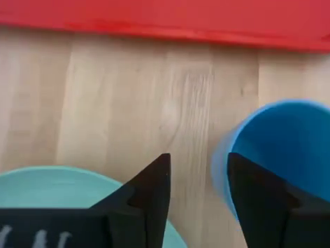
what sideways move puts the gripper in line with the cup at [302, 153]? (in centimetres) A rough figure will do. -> right by 8
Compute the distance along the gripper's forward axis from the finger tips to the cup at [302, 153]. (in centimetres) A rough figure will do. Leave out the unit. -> 4
